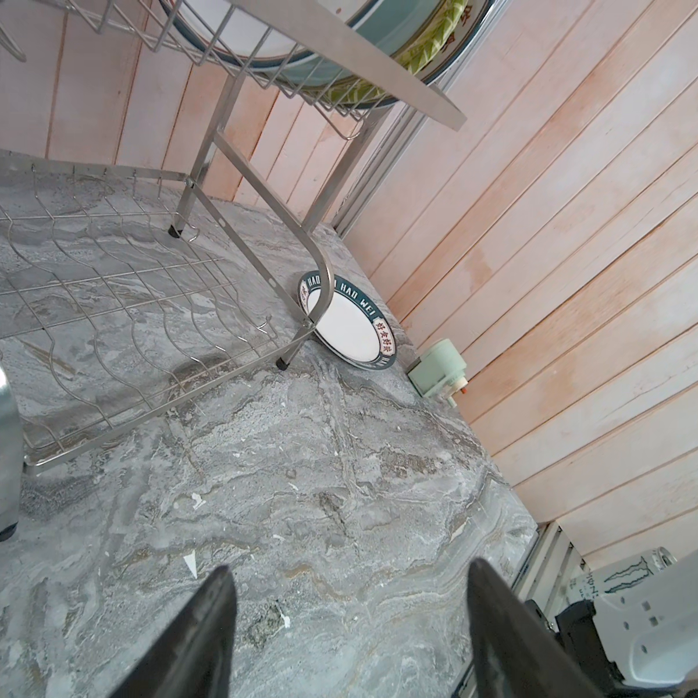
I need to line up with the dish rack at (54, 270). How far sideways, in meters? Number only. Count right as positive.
-0.296
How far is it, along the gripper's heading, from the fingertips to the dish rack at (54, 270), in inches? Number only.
13.2
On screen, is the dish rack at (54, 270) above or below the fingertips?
above
